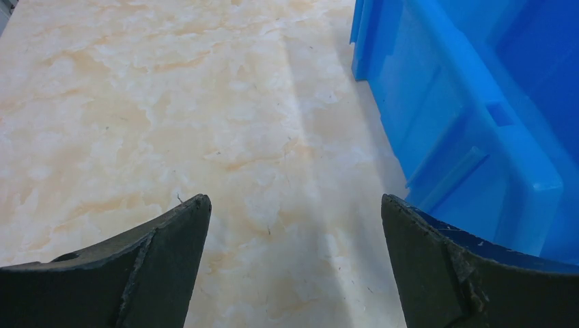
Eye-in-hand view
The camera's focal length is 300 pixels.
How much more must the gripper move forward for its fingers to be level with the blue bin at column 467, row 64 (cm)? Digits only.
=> 2.8
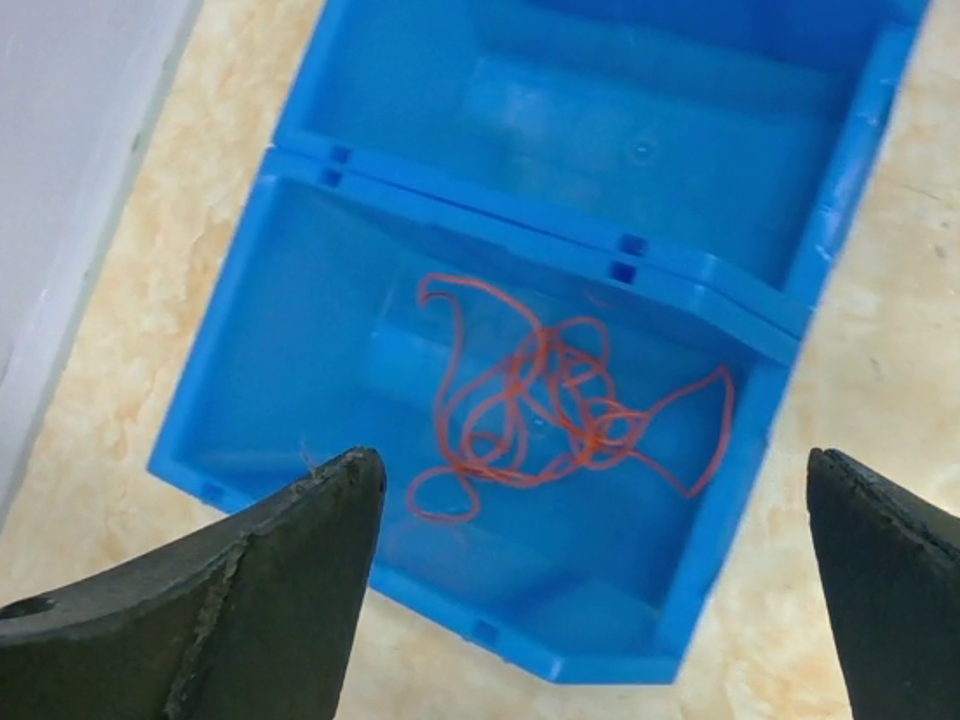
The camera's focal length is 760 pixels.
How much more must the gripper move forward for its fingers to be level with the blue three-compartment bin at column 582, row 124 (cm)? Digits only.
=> 28.2
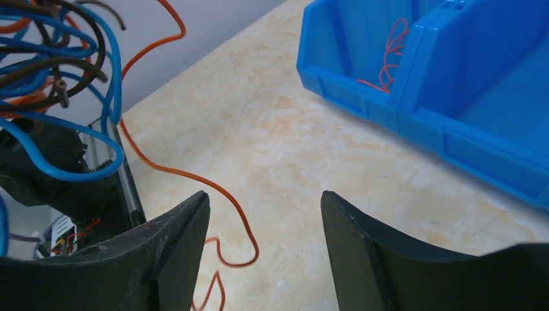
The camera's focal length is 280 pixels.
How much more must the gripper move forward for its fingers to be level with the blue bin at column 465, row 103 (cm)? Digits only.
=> 13.6
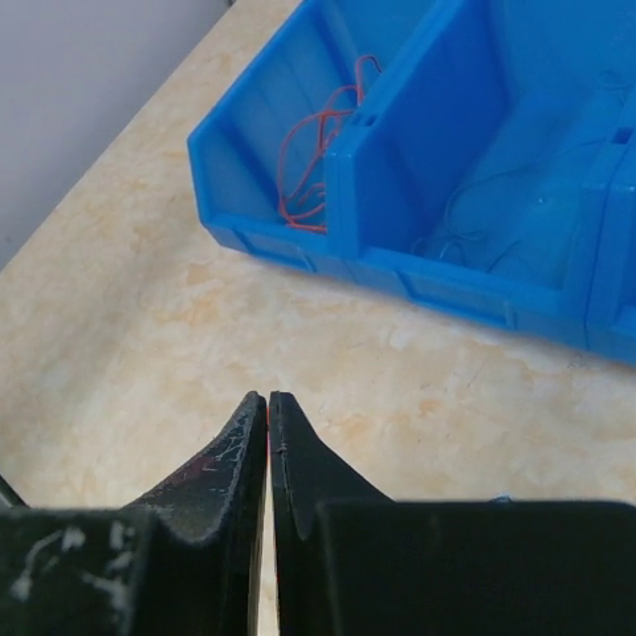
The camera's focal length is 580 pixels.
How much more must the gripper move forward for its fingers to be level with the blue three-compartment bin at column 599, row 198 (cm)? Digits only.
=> 12.2
